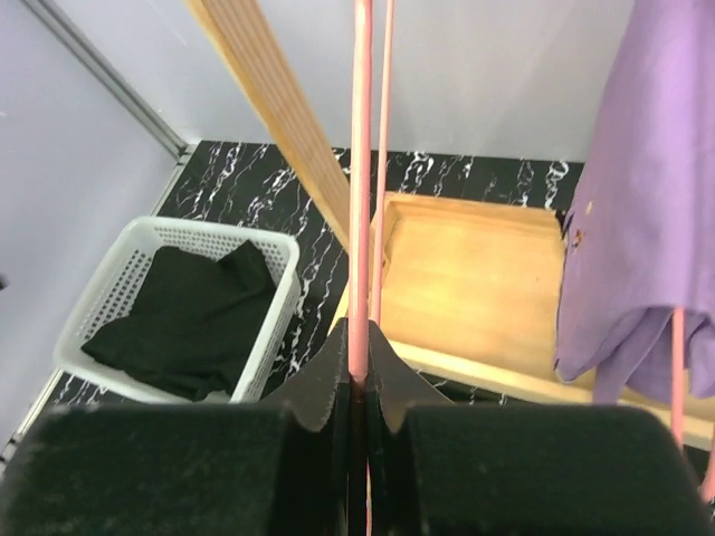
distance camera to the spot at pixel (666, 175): 230 mm
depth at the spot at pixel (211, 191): 862 mm
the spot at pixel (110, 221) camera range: 882 mm
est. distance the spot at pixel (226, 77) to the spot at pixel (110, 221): 391 mm
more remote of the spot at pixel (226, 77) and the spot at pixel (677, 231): the spot at pixel (226, 77)
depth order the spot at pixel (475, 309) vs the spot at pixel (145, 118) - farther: the spot at pixel (145, 118)
